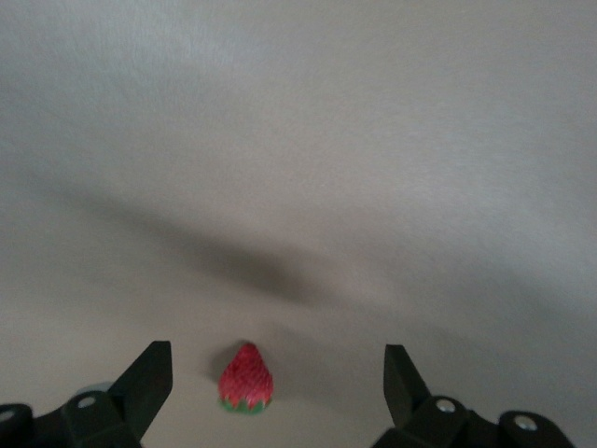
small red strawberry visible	yes
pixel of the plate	can't see any plate
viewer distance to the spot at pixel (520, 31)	0.173m
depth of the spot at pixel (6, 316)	0.215m
